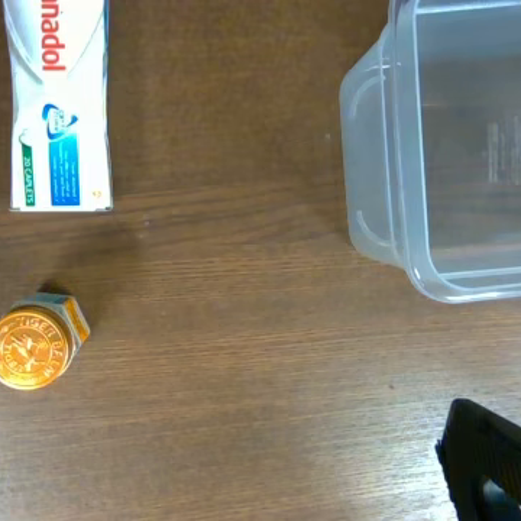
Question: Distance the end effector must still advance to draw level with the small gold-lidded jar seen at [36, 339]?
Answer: 11.0 centimetres.

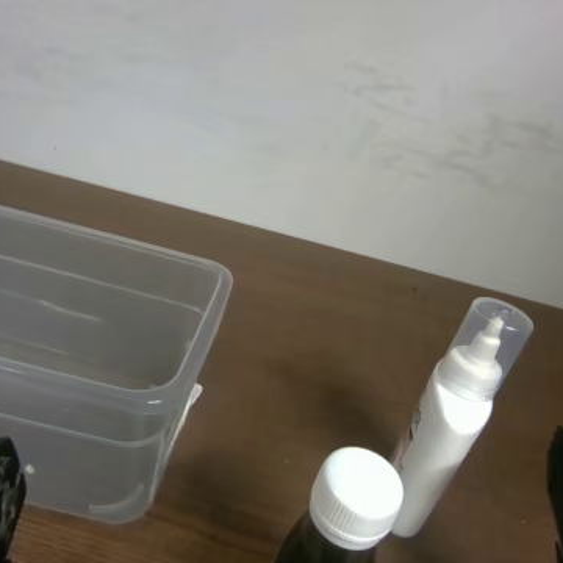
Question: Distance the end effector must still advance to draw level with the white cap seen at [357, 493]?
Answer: 5.1 centimetres.

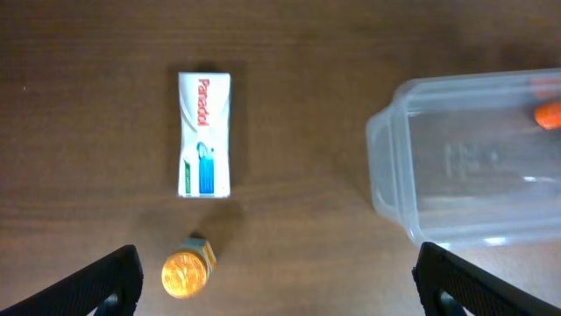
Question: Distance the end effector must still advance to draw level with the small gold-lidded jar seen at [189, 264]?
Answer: 11.1 centimetres.

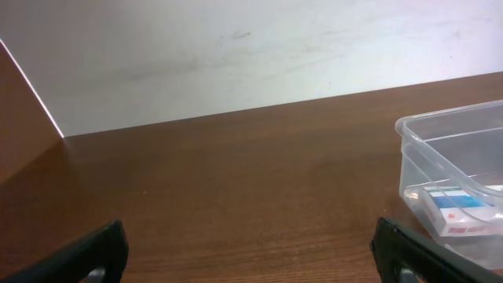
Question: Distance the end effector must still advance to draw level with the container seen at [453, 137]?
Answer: 19.6 centimetres.

